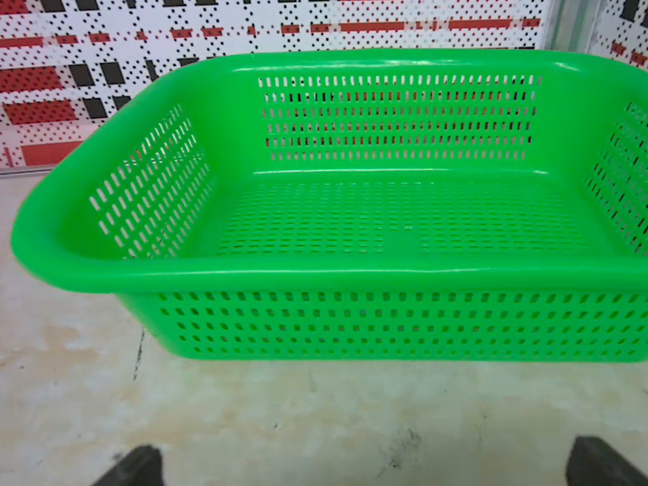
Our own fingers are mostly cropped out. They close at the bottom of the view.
In image terms, is the green basket at (381, 203) left of the end effector?
1. No
2. Yes
1
How far should the end effector advance along its axis to be level with the green basket at (381, 203)?
1. 10.6 inches
2. 23.0 inches
1
